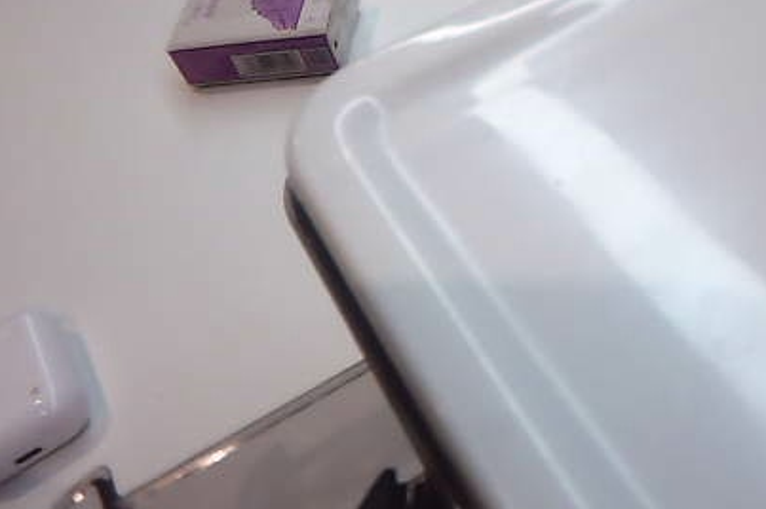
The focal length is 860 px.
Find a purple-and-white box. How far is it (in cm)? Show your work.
Pixel: (282, 23)
Endpoints: (174, 35), (355, 16)
Size in pixels = √((355 - 174)² + (35 - 16)²) = 182 px
True size ≈ 8.2 cm
Depth = focal length × true size / size in pixels = 860 × 8.2 / 182 = 38.7 cm
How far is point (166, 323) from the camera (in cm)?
31.7
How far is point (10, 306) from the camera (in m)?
0.336
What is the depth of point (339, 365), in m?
0.292
